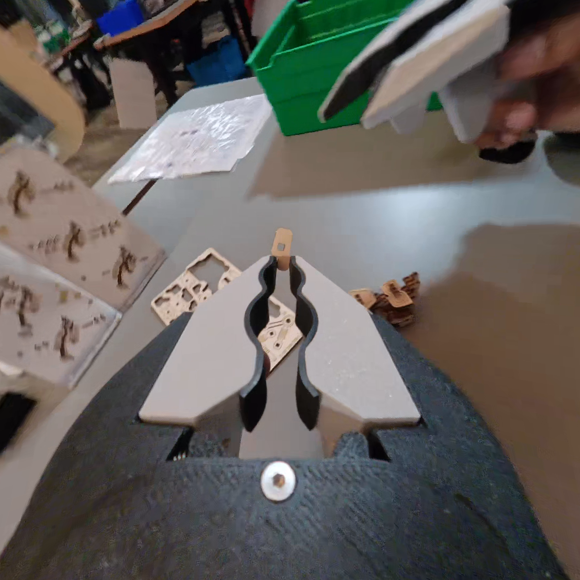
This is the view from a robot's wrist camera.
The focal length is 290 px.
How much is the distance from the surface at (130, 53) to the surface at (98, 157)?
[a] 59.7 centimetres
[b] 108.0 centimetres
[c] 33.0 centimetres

b

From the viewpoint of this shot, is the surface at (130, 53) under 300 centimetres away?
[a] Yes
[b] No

a

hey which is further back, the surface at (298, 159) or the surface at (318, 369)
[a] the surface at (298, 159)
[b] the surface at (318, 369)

a

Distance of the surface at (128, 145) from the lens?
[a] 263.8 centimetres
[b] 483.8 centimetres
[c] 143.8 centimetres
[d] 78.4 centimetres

a

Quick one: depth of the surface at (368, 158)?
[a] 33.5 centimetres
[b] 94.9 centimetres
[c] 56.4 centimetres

a

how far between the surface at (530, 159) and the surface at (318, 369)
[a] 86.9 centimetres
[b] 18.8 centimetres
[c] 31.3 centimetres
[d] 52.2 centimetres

c

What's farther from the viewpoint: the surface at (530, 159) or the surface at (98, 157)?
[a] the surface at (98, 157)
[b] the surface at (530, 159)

a

